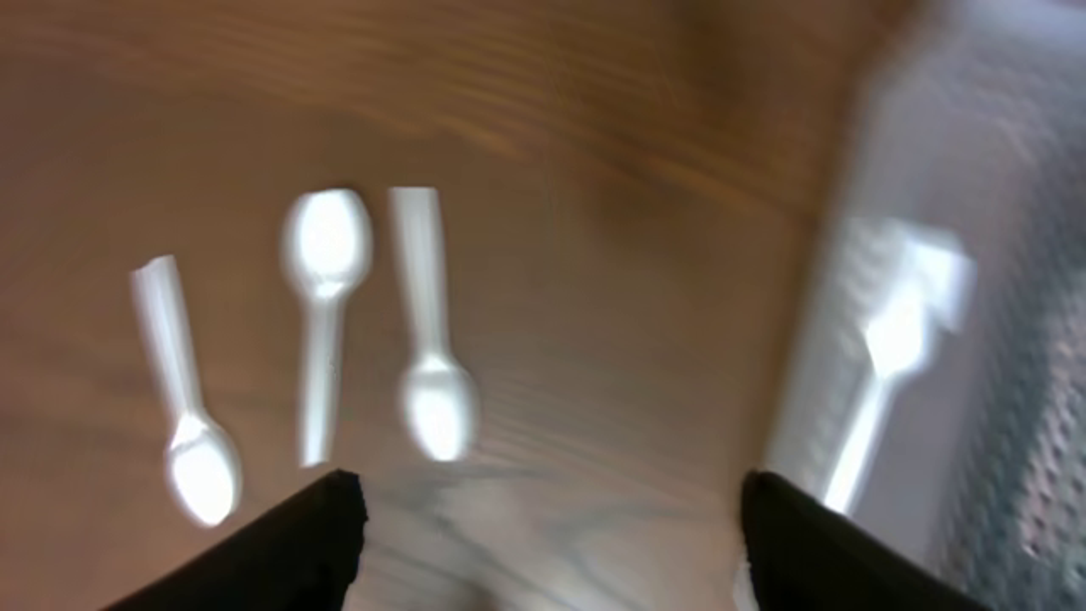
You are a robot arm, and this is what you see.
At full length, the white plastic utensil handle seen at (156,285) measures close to 10cm.
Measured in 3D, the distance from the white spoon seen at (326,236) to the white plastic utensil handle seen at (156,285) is 12cm.
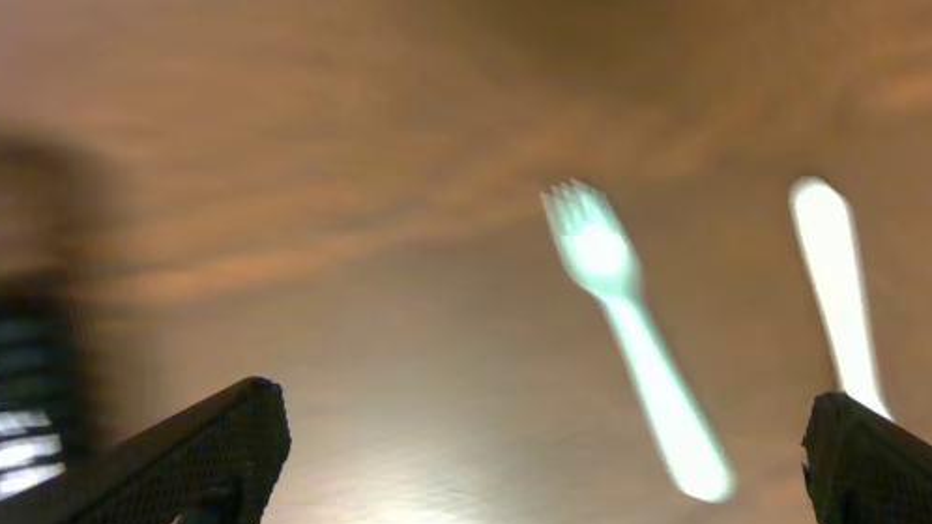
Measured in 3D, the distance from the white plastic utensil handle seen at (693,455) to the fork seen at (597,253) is 11cm.
